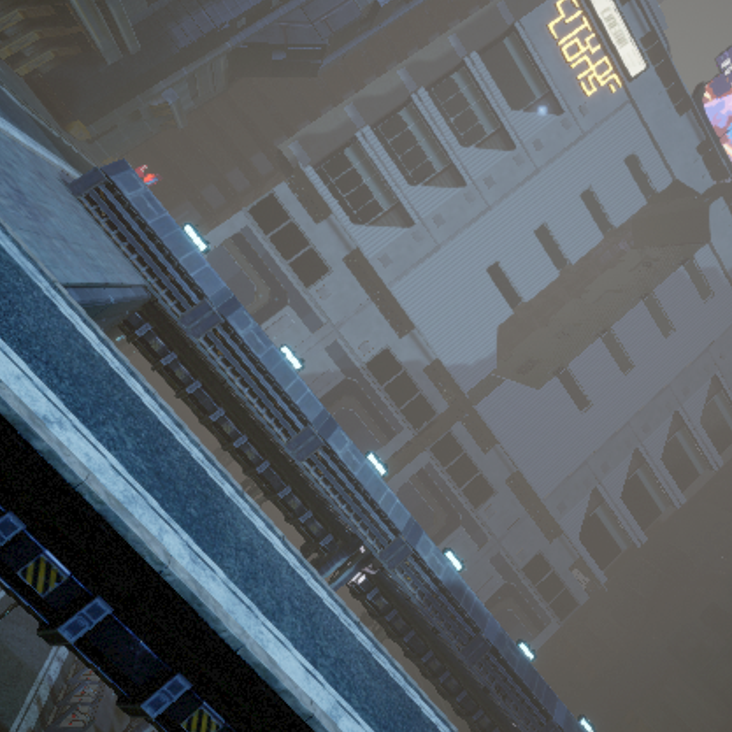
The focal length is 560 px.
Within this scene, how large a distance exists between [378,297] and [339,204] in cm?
908

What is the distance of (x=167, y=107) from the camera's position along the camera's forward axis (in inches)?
1534

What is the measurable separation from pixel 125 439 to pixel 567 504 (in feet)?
177

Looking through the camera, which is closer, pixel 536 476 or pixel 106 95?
pixel 106 95

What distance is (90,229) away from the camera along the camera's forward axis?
1735 centimetres

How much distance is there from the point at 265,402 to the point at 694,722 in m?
51.9

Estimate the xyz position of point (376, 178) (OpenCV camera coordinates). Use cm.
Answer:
(105, -1617, 4716)

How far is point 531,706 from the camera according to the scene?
25.9 metres

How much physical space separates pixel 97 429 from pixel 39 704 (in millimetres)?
20084

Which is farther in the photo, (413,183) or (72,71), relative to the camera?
(413,183)

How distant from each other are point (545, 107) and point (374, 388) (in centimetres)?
3024

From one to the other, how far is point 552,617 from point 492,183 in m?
42.6

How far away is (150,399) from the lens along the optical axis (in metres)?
10.2

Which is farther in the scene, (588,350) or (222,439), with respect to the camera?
(588,350)

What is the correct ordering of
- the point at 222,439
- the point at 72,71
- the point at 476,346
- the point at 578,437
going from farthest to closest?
the point at 578,437 > the point at 476,346 > the point at 72,71 > the point at 222,439

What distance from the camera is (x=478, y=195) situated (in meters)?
48.6

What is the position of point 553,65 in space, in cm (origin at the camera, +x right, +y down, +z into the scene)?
(1730, -2758, 4836)

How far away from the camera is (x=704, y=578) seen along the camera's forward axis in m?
58.9

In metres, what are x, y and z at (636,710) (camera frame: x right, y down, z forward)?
(25.13, 31.55, 51.97)

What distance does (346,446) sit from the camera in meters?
22.8

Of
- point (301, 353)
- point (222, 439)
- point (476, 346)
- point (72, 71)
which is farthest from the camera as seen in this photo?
point (476, 346)

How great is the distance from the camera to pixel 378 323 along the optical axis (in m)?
48.3

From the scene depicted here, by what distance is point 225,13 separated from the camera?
35389 mm
